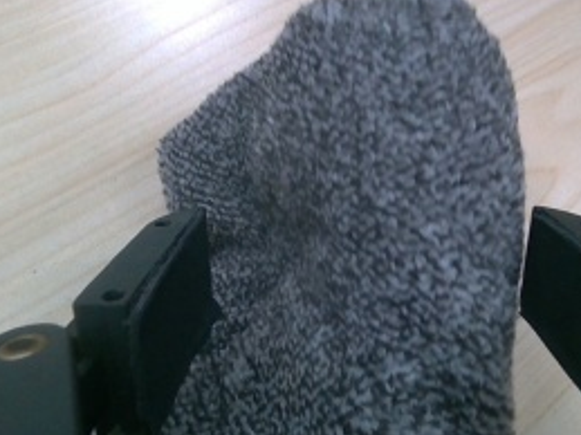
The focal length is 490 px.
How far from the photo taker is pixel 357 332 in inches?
2.82

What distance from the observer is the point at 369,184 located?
0.075 metres

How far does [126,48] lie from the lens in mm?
186

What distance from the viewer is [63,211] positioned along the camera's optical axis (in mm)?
155

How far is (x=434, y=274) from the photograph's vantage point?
0.069m

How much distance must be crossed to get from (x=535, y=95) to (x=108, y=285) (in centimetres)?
16.5

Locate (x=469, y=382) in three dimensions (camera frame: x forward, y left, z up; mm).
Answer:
(66, -25, -23)

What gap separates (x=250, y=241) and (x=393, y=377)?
0.177 ft

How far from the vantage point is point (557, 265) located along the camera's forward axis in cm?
8.3

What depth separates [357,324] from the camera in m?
0.072

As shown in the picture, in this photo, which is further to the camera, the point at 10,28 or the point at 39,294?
the point at 10,28

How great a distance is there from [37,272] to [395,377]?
0.388ft

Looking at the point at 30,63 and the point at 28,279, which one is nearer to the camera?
the point at 28,279

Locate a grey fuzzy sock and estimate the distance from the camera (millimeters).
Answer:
(371,151), 82 millimeters

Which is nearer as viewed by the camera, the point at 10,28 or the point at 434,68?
the point at 434,68

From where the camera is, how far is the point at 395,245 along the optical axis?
0.234 feet

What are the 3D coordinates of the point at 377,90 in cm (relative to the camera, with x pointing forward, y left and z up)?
(9.1, -1.7, 2.4)

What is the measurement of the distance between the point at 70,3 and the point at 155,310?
0.174 m
